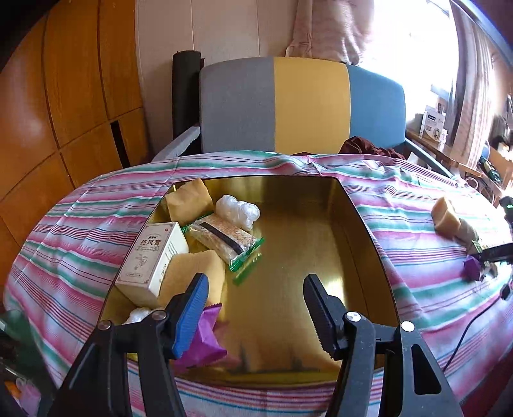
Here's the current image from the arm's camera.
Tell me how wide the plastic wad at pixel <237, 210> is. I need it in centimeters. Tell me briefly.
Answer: About 3.4 centimeters.
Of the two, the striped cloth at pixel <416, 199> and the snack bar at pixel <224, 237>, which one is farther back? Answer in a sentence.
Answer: The striped cloth is further.
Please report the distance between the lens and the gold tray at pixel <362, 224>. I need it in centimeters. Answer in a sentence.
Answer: The gold tray at pixel <362, 224> sits about 20.9 centimeters away.
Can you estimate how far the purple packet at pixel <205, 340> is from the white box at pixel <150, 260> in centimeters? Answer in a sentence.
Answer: I get 10.3 centimeters.
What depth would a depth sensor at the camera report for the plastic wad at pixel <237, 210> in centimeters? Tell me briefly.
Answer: 27.2 centimeters or so.
